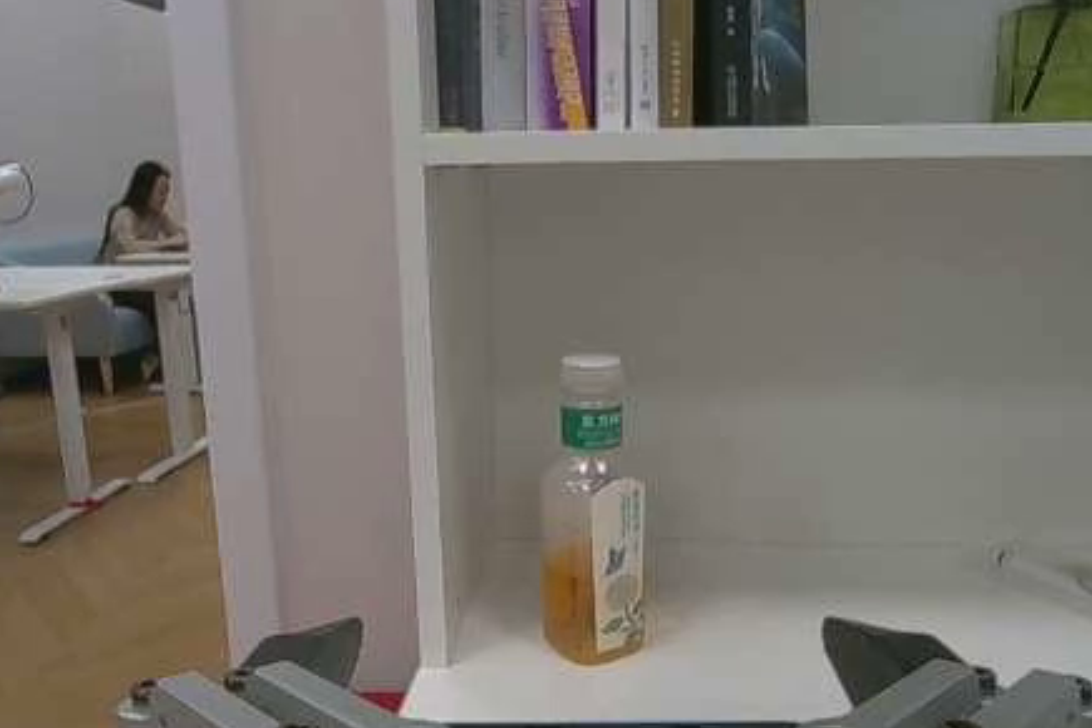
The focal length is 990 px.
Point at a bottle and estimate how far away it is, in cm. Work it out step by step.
Position in the image: (593, 508)
Endpoints: (543, 509), (643, 509)
Size in pixels = 643 - 543 = 100 px
True size ~ 6.6 cm
Depth = focal length * true size / size in pixels = 990 * 6.6 / 100 = 65.3 cm
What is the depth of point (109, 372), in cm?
506.3
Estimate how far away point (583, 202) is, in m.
0.815
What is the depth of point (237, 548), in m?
0.909
